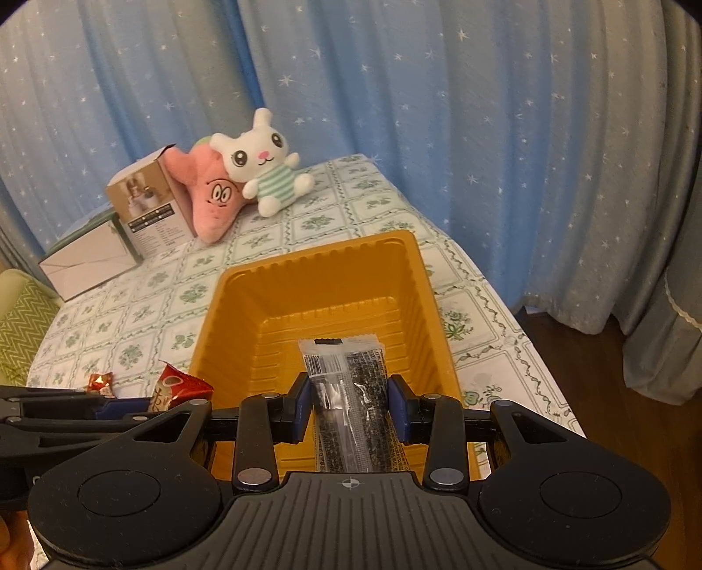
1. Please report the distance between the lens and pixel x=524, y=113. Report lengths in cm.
roughly 63.6 cm
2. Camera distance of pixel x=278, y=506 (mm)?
roughly 49 mm
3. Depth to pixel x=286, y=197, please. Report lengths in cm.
roughly 55.7 cm
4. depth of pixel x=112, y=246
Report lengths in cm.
roughly 54.0 cm
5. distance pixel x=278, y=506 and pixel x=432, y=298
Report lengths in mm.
roughly 228 mm
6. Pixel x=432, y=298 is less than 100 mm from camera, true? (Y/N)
N
